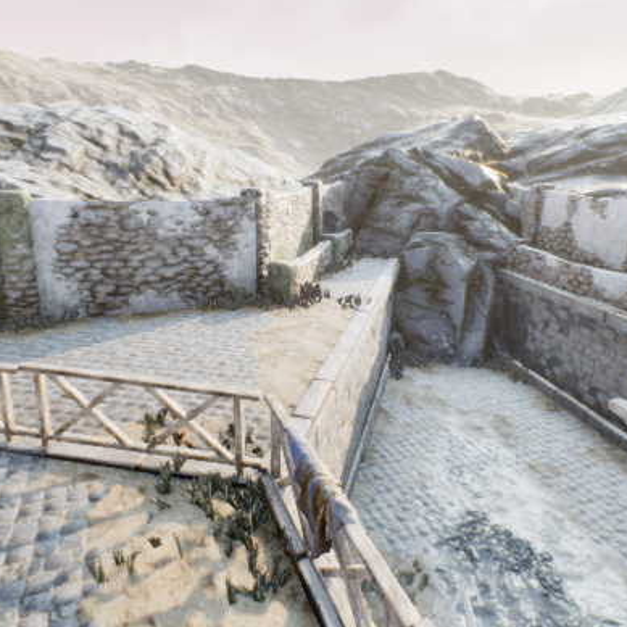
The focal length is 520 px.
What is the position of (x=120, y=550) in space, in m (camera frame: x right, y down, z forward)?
(-2.01, 2.46, 5.70)

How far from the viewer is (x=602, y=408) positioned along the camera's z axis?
14.4 meters

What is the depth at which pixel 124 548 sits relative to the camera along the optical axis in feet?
18.8

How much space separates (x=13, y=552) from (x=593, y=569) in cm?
946

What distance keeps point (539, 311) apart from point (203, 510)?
14.7 meters

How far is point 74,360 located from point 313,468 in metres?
7.63

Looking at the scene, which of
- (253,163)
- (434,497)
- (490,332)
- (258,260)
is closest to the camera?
(434,497)

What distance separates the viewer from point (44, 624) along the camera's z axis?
191 inches

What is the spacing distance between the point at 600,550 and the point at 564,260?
9.59 meters

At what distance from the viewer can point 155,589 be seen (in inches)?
205

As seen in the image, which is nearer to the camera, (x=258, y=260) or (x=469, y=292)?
(x=258, y=260)

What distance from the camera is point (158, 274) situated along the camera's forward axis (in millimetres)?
13951

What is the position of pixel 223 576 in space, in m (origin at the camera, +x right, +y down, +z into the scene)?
(-0.88, 2.57, 5.33)

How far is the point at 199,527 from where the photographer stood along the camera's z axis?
600cm

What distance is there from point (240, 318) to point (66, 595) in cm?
878

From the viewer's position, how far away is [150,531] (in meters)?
5.97

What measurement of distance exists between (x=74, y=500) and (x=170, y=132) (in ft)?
69.4

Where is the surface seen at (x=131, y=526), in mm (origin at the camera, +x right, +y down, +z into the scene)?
(-2020, 2353, 6049)

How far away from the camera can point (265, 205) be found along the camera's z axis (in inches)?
569

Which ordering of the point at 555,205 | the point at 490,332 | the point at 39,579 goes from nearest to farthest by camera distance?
the point at 39,579
the point at 555,205
the point at 490,332

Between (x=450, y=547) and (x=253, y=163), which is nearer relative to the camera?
(x=450, y=547)

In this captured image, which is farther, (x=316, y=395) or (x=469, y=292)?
(x=469, y=292)

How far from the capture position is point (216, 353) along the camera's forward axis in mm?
11115
